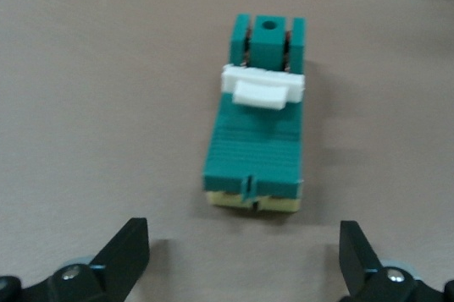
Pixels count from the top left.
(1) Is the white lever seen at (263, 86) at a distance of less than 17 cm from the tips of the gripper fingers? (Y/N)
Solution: Y
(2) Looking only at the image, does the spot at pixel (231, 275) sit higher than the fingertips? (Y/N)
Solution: N
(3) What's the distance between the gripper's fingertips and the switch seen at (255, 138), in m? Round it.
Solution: roughly 0.05 m
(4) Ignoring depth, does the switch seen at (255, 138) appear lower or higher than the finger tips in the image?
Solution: higher
